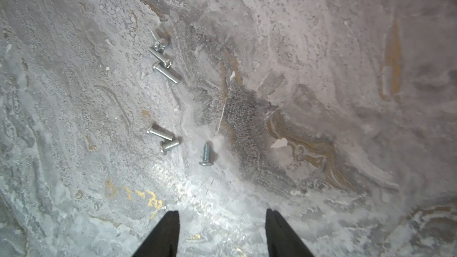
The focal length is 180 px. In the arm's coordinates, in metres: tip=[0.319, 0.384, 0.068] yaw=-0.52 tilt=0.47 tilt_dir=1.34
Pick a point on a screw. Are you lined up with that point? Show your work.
Screw: at (206, 158)
Spot straight below the gripper: (233, 183)
Error right in the image ≈ -0.021 m
Error up in the image ≈ 0.020 m
Image right, in the arm's axes = (cos(yaw), sin(yaw)) = (cos(-0.52), sin(-0.52)) = (0.868, -0.497)
Image up, in the arm's axes = (-sin(yaw), cos(yaw)) = (0.497, 0.868)
Move = error right * image right + error up * image up = -0.021 * (0.868, -0.497) + 0.020 * (0.497, 0.868) = (-0.008, 0.028) m
Target = tip + move = (0.319, 0.384) + (-0.008, 0.028) = (0.311, 0.412) m
Length of the move = sqrt((-0.008)^2 + 0.028^2) = 0.029 m
Lined up (within 0.02 m)? 0.029 >= 0.02, so no
